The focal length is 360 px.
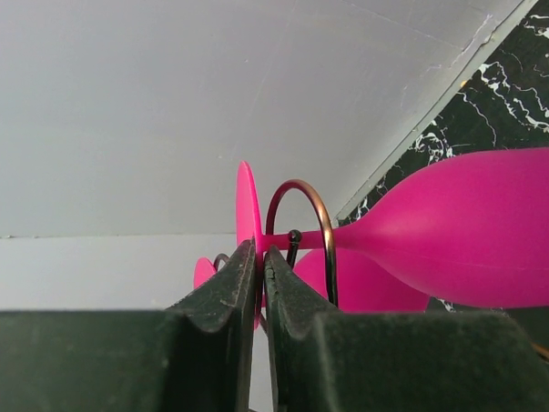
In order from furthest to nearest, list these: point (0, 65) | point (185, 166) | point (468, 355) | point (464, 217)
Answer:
point (185, 166) > point (0, 65) > point (464, 217) > point (468, 355)

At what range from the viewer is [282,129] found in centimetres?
47.9

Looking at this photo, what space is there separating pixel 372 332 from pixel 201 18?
1.211ft

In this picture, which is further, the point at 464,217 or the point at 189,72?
the point at 189,72

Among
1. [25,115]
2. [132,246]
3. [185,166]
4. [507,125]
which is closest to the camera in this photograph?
[25,115]

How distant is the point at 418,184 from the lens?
169 millimetres

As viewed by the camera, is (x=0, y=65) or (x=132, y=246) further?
(x=132, y=246)

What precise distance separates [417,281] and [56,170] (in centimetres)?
43.0

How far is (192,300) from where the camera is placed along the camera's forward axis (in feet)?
0.28

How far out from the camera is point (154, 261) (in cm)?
55.1

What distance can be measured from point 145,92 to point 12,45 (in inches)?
4.78

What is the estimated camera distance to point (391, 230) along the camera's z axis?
0.532ft

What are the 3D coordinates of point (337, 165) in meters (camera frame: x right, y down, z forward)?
(0.099, -0.063, 0.567)

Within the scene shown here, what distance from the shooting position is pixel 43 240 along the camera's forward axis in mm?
502

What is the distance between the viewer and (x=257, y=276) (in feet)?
0.33

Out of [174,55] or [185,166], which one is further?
[185,166]

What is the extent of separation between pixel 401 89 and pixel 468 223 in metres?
0.37

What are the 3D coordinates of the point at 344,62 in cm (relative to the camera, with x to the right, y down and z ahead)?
(8.2, -16.8, 41.8)

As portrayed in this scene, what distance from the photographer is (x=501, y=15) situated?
1.324ft

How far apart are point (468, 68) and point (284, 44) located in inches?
9.20

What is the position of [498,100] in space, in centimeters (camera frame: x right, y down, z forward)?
(25.4, -12.0, 40.7)

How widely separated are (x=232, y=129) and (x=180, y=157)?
0.260ft

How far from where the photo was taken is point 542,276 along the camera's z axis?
150 millimetres
